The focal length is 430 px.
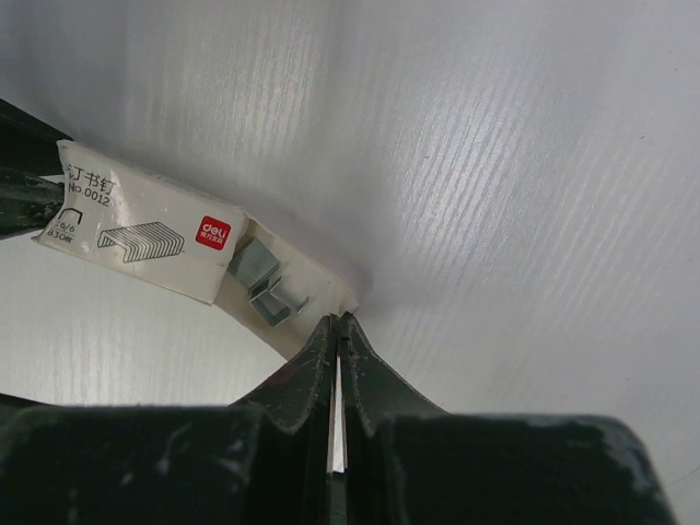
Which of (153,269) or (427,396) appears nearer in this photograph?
(153,269)

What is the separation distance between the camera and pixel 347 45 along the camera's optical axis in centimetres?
12.1

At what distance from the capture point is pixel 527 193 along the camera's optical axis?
0.135 m

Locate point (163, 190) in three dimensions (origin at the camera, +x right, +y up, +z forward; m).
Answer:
(-0.053, 0.022, 0.122)

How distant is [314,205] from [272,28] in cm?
5.2

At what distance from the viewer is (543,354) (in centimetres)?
15.6

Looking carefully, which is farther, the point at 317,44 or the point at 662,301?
the point at 662,301

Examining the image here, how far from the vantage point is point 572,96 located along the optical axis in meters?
0.124

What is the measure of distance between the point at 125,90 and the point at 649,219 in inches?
6.63

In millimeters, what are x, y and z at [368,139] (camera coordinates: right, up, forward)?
(6, 39, 130)

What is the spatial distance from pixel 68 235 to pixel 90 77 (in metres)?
0.048

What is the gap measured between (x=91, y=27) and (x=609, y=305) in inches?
7.33

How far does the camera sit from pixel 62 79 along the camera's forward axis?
0.127 metres

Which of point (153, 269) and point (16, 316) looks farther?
point (16, 316)

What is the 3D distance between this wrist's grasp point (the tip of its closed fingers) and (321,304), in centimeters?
1.0

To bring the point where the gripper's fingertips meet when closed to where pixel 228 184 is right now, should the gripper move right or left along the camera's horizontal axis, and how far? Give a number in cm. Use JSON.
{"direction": "left", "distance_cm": 3.5}

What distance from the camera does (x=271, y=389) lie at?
84mm

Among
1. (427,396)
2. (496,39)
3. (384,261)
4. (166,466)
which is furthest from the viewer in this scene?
(427,396)

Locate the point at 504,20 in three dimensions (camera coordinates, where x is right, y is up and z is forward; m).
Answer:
(0.043, 0.068, 0.117)

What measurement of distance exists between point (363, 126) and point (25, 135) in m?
0.092

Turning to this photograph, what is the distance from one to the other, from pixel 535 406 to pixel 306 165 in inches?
4.93

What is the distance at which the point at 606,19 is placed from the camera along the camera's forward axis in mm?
116

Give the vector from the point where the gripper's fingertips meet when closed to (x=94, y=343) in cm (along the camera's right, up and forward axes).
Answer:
(-9.4, -1.0, 1.3)

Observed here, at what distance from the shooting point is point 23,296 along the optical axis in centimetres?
15.6

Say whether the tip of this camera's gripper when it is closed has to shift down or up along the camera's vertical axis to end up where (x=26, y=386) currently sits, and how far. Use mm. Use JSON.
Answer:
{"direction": "down", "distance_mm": 29}

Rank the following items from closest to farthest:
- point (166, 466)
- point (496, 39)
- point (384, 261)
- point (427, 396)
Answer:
point (166, 466) < point (496, 39) < point (384, 261) < point (427, 396)

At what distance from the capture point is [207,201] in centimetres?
12.4
